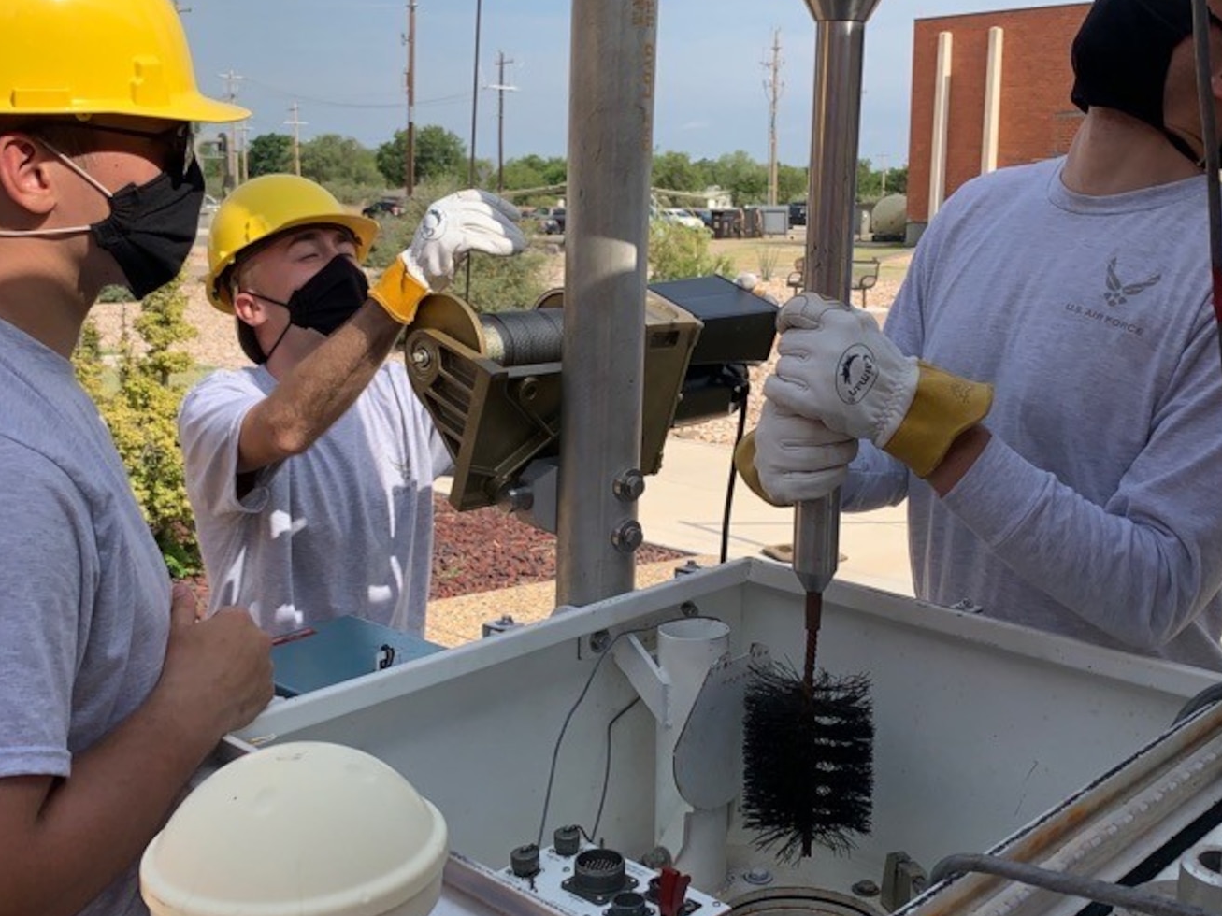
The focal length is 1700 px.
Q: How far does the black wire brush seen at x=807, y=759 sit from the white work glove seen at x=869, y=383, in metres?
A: 0.38 meters
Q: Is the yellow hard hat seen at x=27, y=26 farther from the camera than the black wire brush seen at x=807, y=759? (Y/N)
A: N
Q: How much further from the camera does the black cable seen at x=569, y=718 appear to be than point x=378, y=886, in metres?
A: 0.70 meters
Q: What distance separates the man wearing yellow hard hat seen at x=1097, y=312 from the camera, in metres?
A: 1.70 meters
